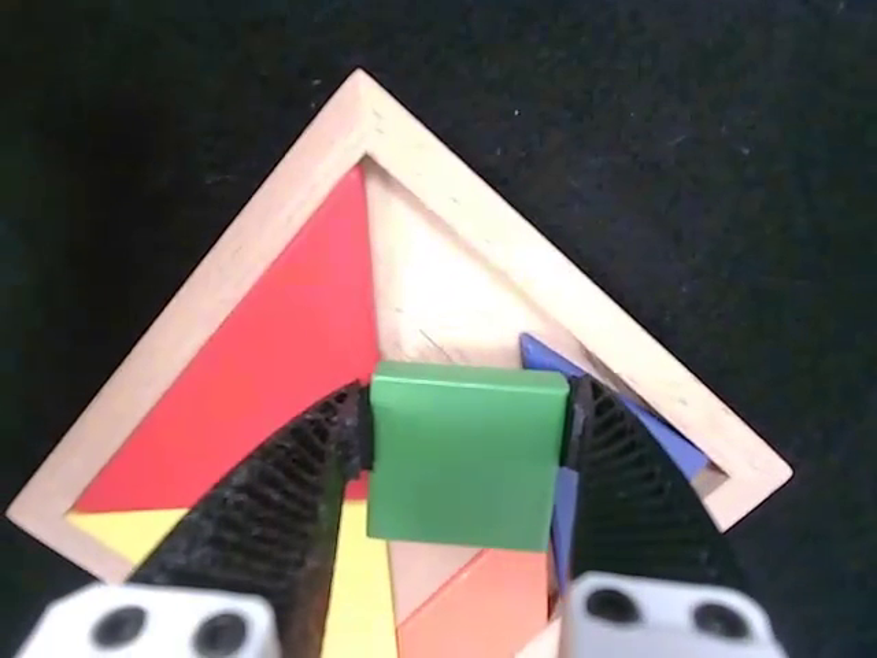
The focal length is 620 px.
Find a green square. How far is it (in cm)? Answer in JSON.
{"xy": [469, 455], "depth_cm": 12.0}
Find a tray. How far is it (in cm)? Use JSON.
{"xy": [548, 281], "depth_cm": 12.4}
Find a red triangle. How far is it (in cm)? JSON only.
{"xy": [259, 370], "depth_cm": 12.5}
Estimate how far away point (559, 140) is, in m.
0.12
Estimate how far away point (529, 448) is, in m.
0.12
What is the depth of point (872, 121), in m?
0.12
